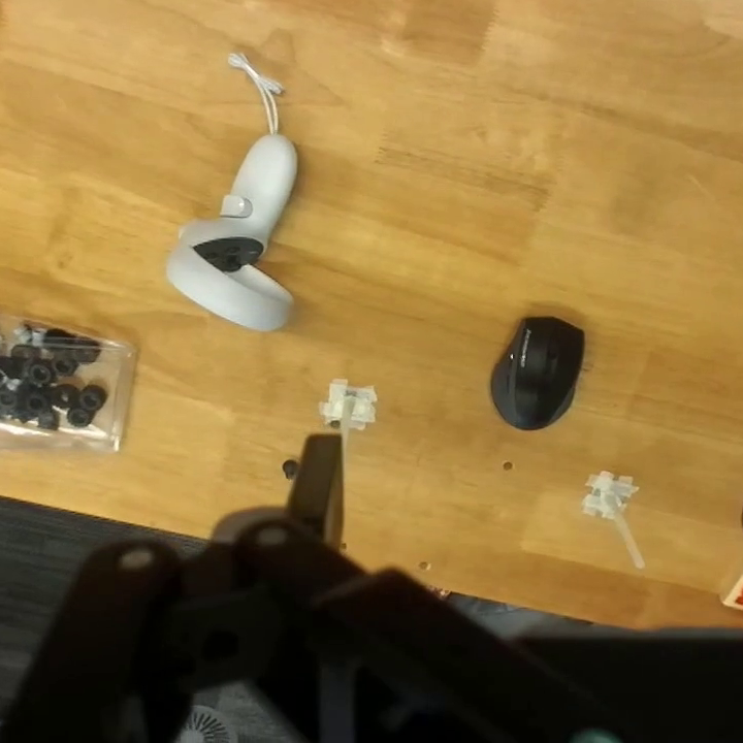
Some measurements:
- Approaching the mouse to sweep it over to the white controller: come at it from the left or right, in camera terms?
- right
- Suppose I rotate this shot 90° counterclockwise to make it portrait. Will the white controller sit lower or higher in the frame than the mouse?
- lower
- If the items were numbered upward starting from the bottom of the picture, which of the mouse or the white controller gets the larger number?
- the white controller
